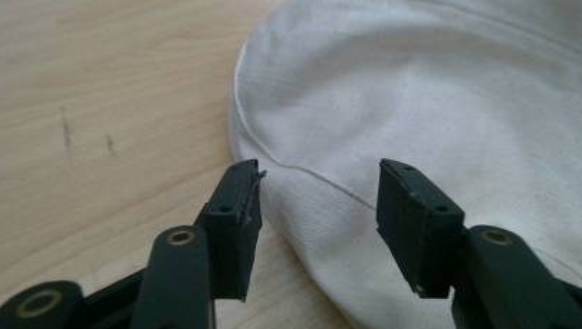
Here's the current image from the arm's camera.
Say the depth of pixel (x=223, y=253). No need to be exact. The camera is 74 mm from pixel (x=223, y=253).
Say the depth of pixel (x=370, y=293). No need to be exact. The camera is 113 mm from pixel (x=370, y=293).
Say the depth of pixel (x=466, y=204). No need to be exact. The camera is 154 mm from pixel (x=466, y=204).
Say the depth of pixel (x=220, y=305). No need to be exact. The camera is 133 mm from pixel (x=220, y=305).
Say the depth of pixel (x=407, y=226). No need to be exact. The camera is 82 mm from pixel (x=407, y=226).
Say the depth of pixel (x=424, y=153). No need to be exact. The camera is 164 mm from pixel (x=424, y=153).
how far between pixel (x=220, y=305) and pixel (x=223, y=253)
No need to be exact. About 72 mm apart.
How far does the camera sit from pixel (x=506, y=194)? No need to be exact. 156 mm or so.
